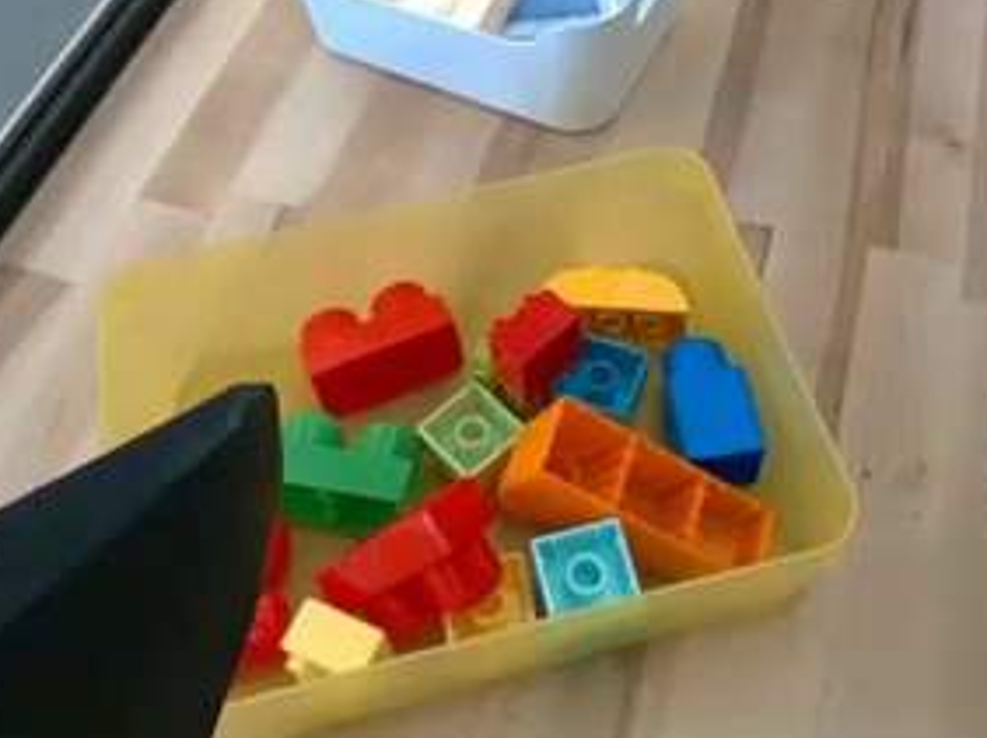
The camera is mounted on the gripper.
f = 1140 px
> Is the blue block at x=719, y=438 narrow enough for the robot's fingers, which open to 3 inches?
yes
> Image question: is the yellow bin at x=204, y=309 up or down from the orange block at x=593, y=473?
up
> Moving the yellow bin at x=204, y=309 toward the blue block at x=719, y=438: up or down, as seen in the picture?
down
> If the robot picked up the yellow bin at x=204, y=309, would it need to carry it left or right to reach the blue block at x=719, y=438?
right
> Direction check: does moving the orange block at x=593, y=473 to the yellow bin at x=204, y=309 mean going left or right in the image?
left
